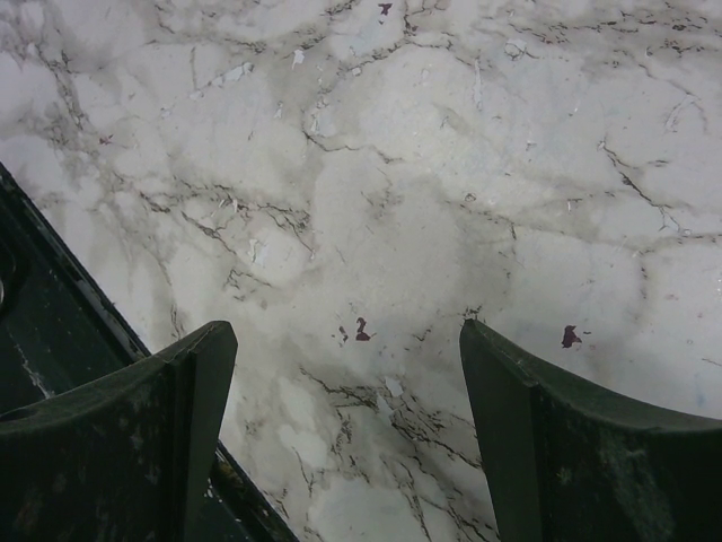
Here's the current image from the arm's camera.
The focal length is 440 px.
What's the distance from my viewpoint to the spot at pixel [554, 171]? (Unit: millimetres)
152 millimetres, roughly.
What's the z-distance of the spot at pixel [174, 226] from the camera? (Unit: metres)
I'd estimate 0.244 metres.
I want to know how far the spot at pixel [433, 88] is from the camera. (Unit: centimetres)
Around 17.5 centimetres.
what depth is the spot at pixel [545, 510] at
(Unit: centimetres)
Maybe 8.0 centimetres.
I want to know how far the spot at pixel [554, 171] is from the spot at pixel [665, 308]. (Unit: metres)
~0.056 metres
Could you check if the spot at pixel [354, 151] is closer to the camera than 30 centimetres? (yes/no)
yes
